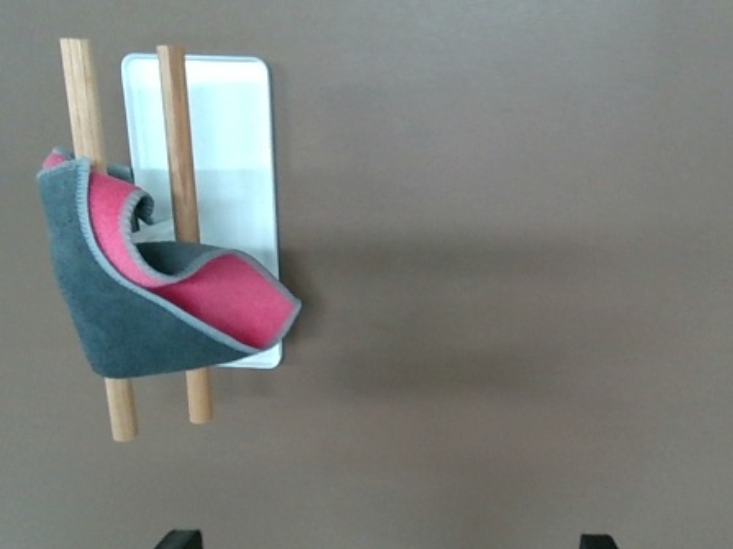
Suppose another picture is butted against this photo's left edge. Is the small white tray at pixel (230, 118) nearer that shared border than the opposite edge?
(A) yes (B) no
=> A
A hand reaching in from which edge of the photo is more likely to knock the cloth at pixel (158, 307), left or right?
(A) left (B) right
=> A
